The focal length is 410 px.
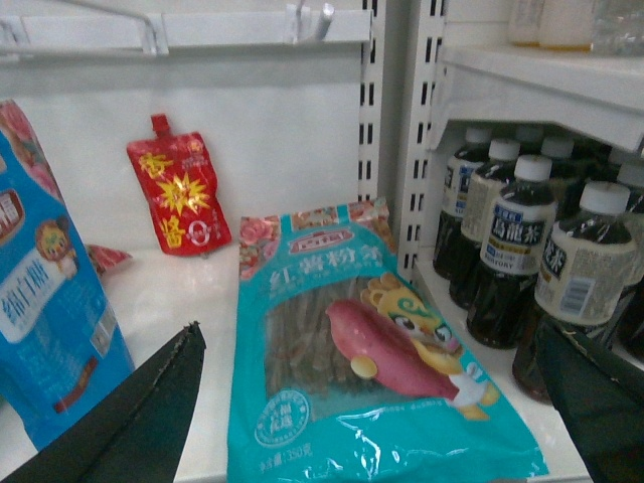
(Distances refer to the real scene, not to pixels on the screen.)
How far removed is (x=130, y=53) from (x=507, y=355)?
512 millimetres

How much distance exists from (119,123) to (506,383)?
0.517m

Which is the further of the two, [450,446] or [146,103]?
[146,103]

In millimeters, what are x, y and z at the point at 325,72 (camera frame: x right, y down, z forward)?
(-8, -214, 476)

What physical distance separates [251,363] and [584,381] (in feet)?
0.953

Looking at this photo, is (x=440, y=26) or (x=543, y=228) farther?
(x=440, y=26)

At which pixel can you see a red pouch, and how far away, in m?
(179, 196), 0.502 m

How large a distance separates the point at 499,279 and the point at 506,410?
16.3 cm

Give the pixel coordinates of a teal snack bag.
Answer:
[352, 373]

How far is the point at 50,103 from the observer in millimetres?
450

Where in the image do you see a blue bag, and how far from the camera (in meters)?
(45,313), 0.266 meters

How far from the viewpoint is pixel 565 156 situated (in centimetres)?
40.3

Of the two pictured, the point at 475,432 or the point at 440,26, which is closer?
the point at 475,432

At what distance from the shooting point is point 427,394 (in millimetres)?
285

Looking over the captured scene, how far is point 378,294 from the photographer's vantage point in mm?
376

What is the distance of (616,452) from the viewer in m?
0.078

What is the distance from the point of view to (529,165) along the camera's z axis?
1.210 feet

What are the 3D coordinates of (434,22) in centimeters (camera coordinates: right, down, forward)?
(11.8, -26.9, 46.5)

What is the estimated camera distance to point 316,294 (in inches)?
15.17

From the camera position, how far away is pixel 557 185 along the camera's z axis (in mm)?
377
